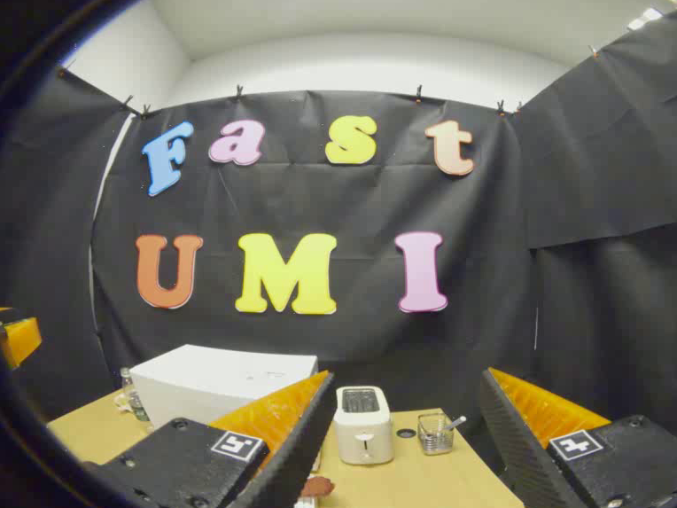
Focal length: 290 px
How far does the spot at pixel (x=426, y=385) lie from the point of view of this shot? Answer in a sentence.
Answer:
From the lens, the spot at pixel (x=426, y=385) is about 88.5cm away.
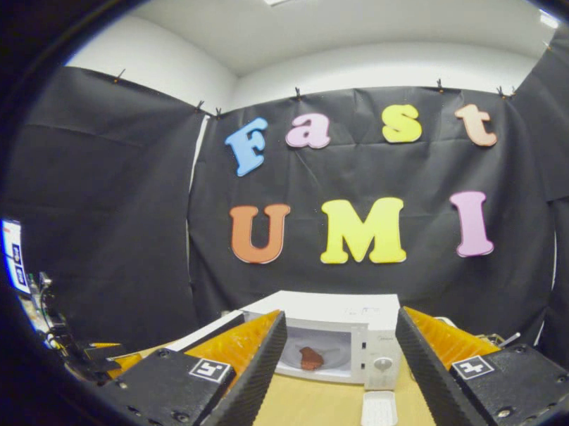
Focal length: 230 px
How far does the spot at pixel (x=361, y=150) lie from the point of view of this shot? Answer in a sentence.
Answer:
From the lens, the spot at pixel (x=361, y=150) is about 98.0cm away.
